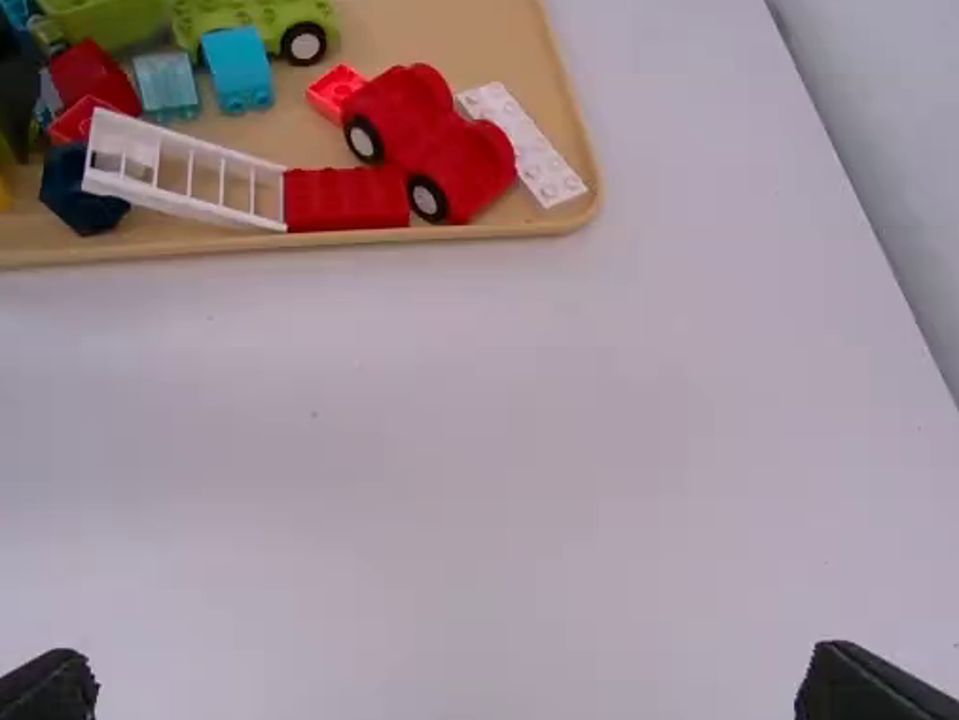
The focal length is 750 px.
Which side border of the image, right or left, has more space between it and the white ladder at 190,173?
right

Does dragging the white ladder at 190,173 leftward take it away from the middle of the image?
yes

